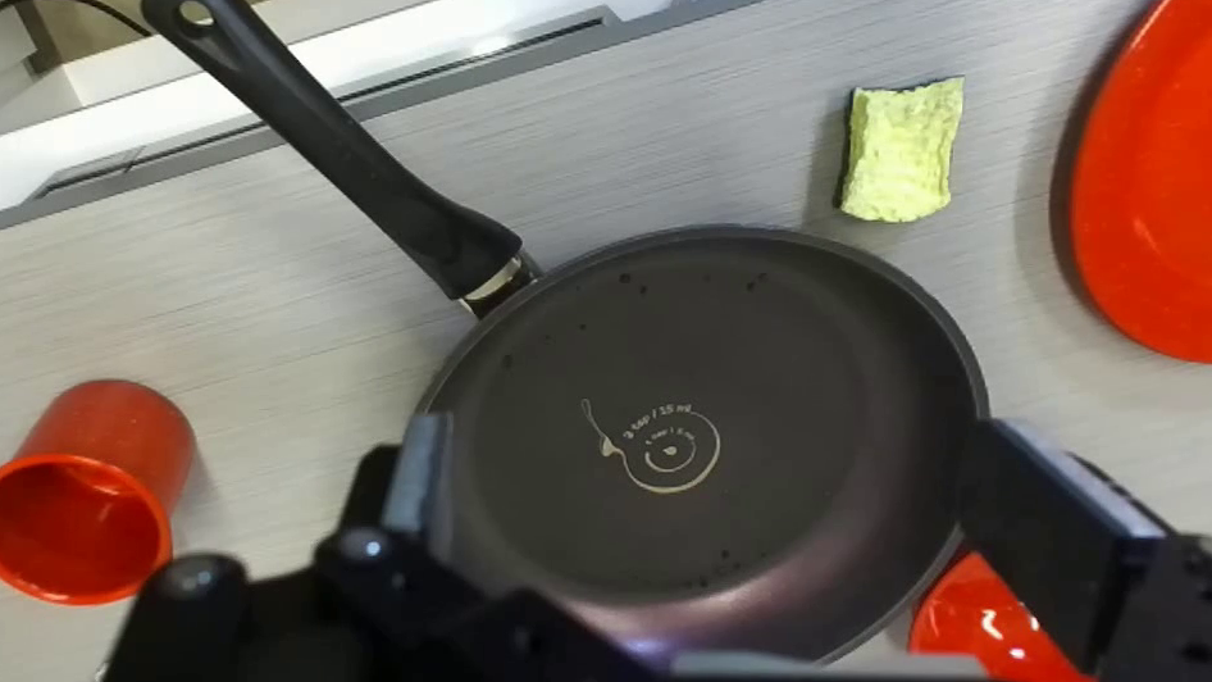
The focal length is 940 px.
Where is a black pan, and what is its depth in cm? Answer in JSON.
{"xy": [710, 391], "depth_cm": 52.3}
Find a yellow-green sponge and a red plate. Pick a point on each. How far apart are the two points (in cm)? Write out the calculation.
Yellow-green sponge: pixel (903, 122), depth ≈ 44.7 cm
Red plate: pixel (1211, 160), depth ≈ 47.5 cm
Gap across the image ≈ 16.7 cm
Depth gap = 47.5 - 44.7 = 2.8 cm
Total distance = sqrt(gap across the image^2 + depth gap^2) = sqrt(16.7^2 + 2.8^2) = 16.9 cm
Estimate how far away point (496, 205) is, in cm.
47.0
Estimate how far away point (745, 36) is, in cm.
43.4
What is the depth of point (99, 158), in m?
0.924
